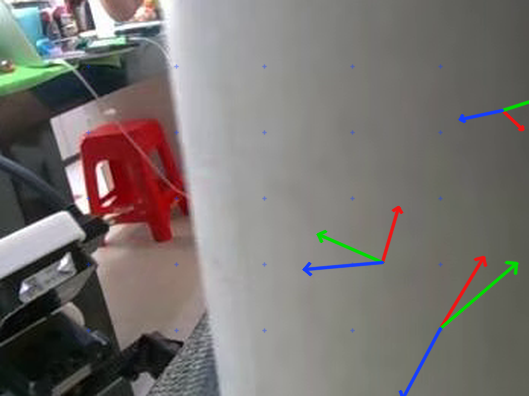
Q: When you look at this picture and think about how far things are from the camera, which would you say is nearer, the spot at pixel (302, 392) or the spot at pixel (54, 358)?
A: spot at pixel (302, 392)
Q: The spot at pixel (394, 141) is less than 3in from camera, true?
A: yes
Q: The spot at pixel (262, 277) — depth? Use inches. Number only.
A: 2.1
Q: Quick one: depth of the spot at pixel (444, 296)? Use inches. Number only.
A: 1.8
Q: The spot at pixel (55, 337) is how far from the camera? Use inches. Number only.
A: 11.1
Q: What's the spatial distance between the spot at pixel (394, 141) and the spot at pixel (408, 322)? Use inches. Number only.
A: 0.6
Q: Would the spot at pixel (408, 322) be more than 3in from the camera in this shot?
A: no
